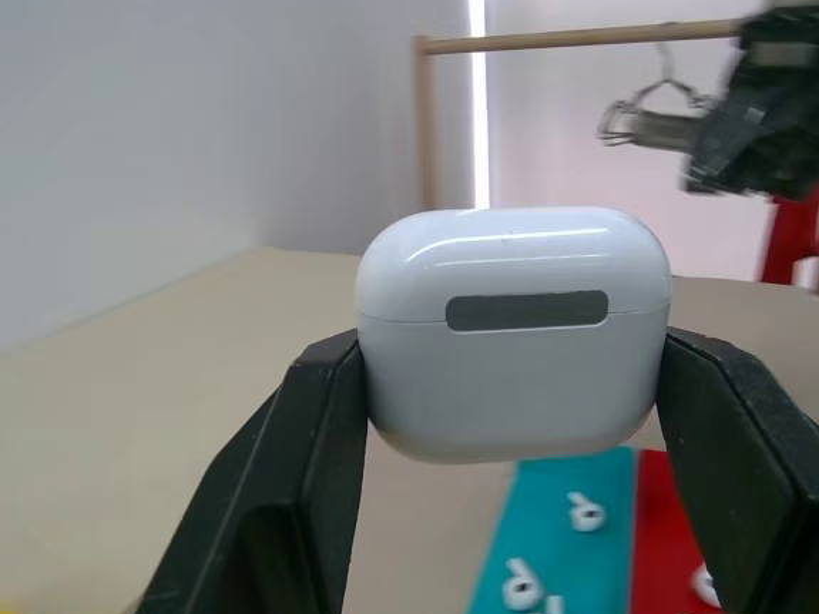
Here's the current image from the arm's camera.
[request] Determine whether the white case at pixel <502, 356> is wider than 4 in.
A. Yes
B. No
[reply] B. No
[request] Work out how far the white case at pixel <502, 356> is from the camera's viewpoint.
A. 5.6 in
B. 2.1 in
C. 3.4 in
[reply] C. 3.4 in
